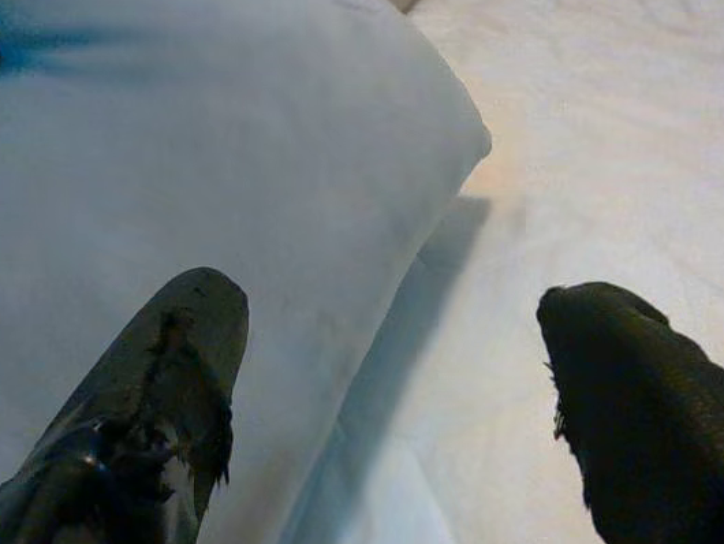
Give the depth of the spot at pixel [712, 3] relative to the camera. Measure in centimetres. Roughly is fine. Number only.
64
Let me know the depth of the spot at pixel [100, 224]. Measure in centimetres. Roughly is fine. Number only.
17
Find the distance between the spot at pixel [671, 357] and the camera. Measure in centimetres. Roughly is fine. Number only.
7
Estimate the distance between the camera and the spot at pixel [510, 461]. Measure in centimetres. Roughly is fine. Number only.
25
